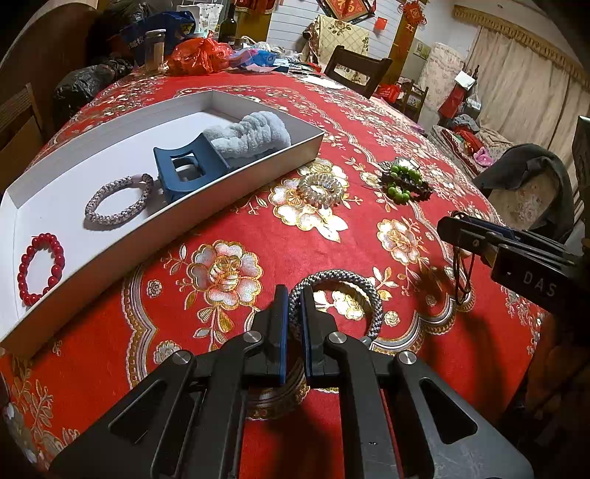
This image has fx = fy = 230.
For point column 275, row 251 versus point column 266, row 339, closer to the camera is point column 266, row 339.
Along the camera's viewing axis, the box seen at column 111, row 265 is 10 cm out.
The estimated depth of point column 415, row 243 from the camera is 19 cm.
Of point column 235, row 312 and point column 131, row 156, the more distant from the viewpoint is point column 131, row 156.
